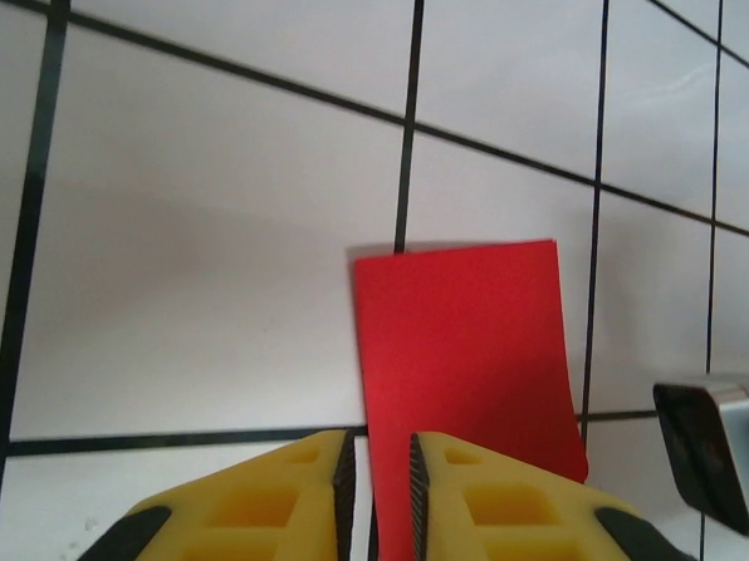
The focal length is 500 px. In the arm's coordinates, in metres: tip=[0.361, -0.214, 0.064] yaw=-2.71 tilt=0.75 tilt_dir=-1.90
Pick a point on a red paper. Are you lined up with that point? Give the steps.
Red paper: at (463, 344)
Spot straight below the gripper: (277, 403)
Gap right in the image ≈ 0.067 m
Gap up in the image ≈ 0.013 m
Image right, in the arm's axes = (cos(yaw), sin(yaw)) = (cos(-2.71), sin(-2.71)) = (-0.908, -0.418)
Image up, in the arm's axes = (-sin(yaw), cos(yaw)) = (0.418, -0.908)
Move = gap right × image right + gap up × image up = 0.067 × (-0.908, -0.418) + 0.013 × (0.418, -0.908) = (-0.055, -0.040) m
New position = tip + move = (0.361, -0.214) + (-0.055, -0.040) = (0.306, -0.254) m
Length of the move = √((-0.055)² + (-0.040)²) = 0.068 m
Lined up (within 0.02 m)? 0.068 ≥ 0.02, so no
